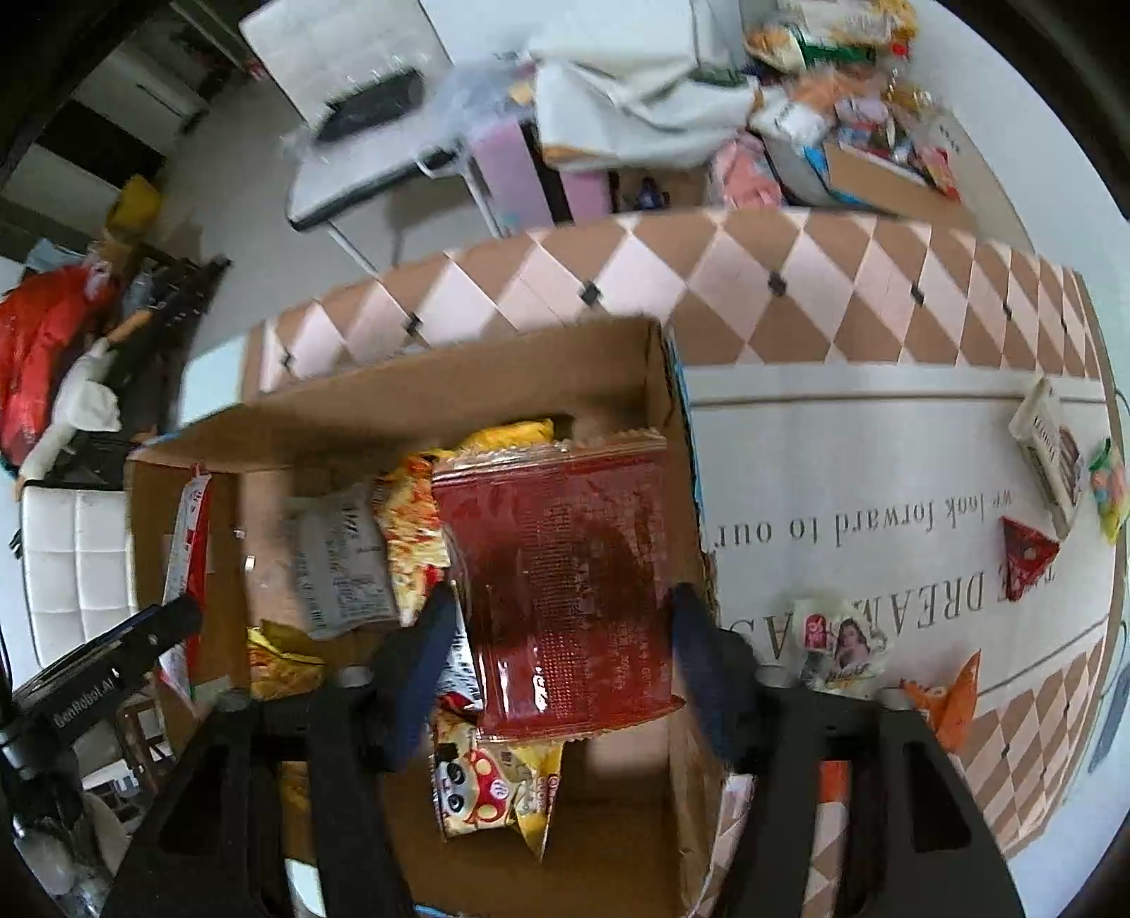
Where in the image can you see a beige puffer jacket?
no beige puffer jacket in this image
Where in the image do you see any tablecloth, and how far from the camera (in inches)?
(847, 452), 8.3 inches
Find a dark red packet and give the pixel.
(565, 573)
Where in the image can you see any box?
(452, 381)
